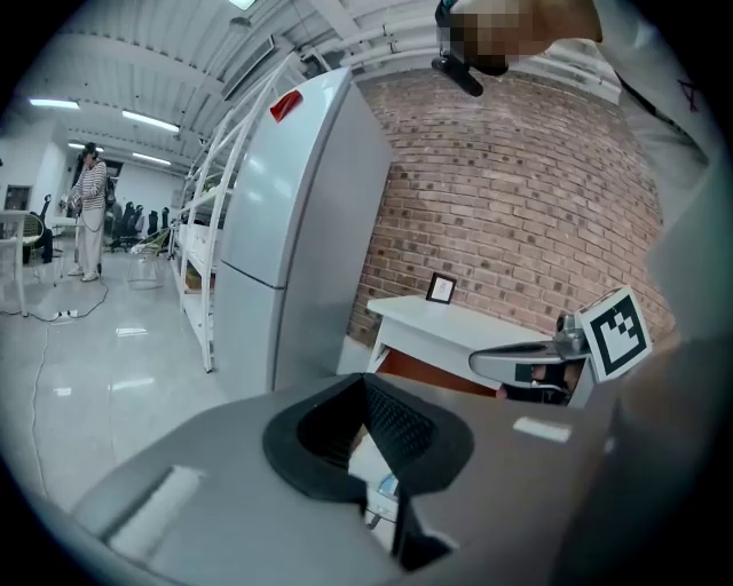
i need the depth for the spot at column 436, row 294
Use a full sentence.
The z-distance from the camera to the spot at column 436, row 294 is 25.8 inches.
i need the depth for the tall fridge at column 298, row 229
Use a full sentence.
The z-distance from the camera to the tall fridge at column 298, row 229 is 19.3 inches.
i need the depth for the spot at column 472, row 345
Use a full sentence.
The z-distance from the camera to the spot at column 472, row 345 is 9.5 inches.
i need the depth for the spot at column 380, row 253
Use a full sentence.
The z-distance from the camera to the spot at column 380, row 253 is 37.9 inches.
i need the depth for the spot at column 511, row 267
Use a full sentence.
The z-distance from the camera to the spot at column 511, row 267 is 25.9 inches.
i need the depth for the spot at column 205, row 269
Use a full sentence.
The z-distance from the camera to the spot at column 205, row 269 is 26.3 inches.
